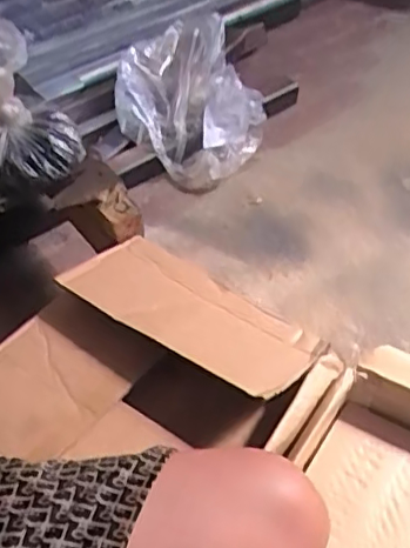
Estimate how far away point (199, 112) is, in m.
1.018
